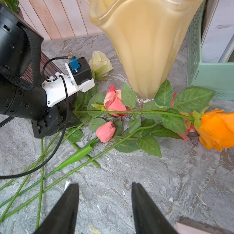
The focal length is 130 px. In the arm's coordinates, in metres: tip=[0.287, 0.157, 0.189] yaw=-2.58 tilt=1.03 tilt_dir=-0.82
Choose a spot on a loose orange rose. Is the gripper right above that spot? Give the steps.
Loose orange rose: pixel (221, 130)
Spot straight below the gripper: (135, 195)
Gap right in the picture ≈ 0.146 m
Gap up in the picture ≈ 0.080 m
Picture right, in the arm's axes = (cos(yaw), sin(yaw)) = (cos(-2.58), sin(-2.58)) = (-0.846, -0.533)
Picture up, in the arm's axes = (-sin(yaw), cos(yaw)) = (0.533, -0.846)
Move = gap right · picture right + gap up · picture up = 0.146 · (-0.846, -0.533) + 0.080 · (0.533, -0.846) = (-0.081, -0.145) m
Target = tip + move = (0.287, 0.157) + (-0.081, -0.145) = (0.206, 0.012) m
Distance to move = √((-0.081)² + (-0.145)²) = 0.166 m
Lined up (within 0.02 m)? 0.166 ≥ 0.02, so no
